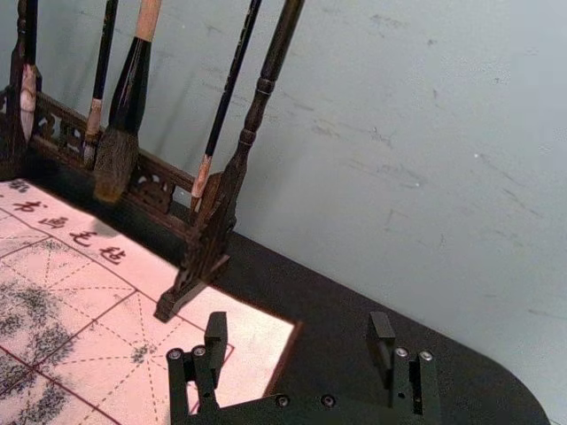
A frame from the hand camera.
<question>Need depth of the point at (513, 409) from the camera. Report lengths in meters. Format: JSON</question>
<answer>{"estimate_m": 0.350}</answer>
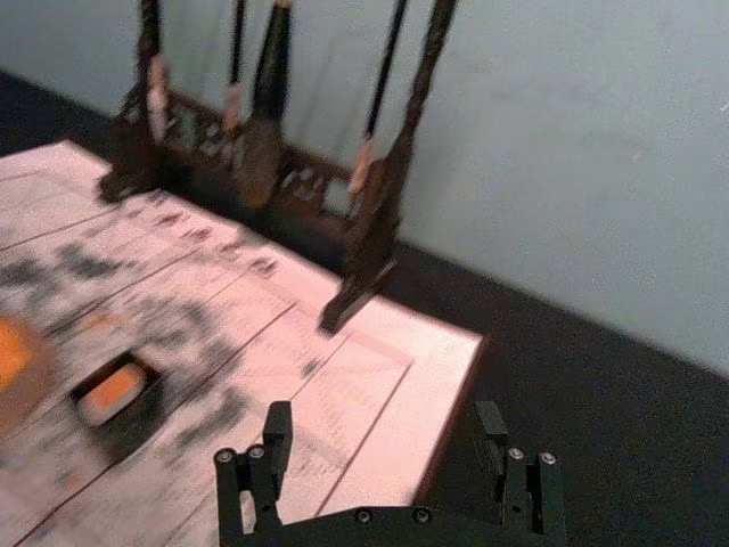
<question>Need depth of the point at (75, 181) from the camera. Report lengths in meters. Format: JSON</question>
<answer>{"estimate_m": 0.428}</answer>
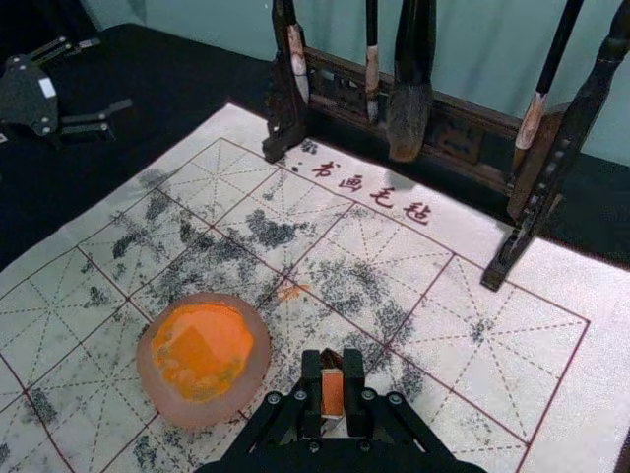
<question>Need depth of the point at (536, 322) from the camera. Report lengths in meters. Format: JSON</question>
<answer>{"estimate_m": 0.269}</answer>
